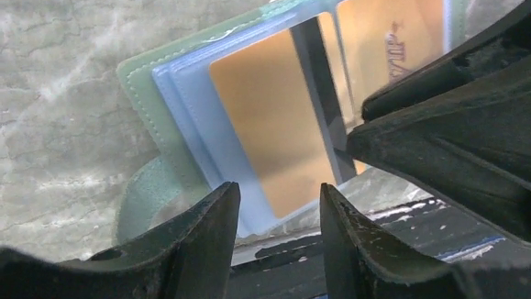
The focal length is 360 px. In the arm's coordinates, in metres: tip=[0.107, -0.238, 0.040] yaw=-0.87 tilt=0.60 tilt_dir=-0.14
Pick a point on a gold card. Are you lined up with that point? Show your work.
Gold card: pixel (392, 24)
Spot straight below the gripper: (273, 167)
Offset right in the image ≈ 0.061 m
Offset up in the image ≈ 0.060 m
Image right, in the arm's axes = (cos(yaw), sin(yaw)) = (cos(-0.87), sin(-0.87)) = (0.645, -0.764)
Image up, in the arm's axes = (-sin(yaw), cos(yaw)) = (0.764, 0.645)
Move = offset right × image right + offset up × image up = 0.061 × (0.645, -0.764) + 0.060 × (0.764, 0.645) = (0.085, -0.008) m
Goal = tip + move = (0.107, -0.238) + (0.085, -0.008) = (0.192, -0.246) m
Distance to move = √(0.085² + (-0.008)²) = 0.085 m
Lined up (within 0.02 m)? 0.085 ≥ 0.02, so no
